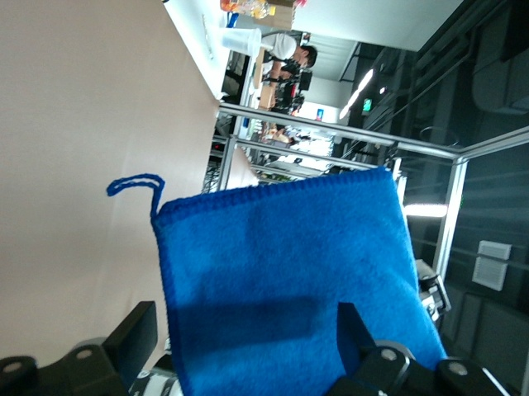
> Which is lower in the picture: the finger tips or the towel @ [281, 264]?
the finger tips
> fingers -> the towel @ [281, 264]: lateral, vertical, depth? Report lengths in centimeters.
right by 1.8, then up by 2.9, then forward by 0.7
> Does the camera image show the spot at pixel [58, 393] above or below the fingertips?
below
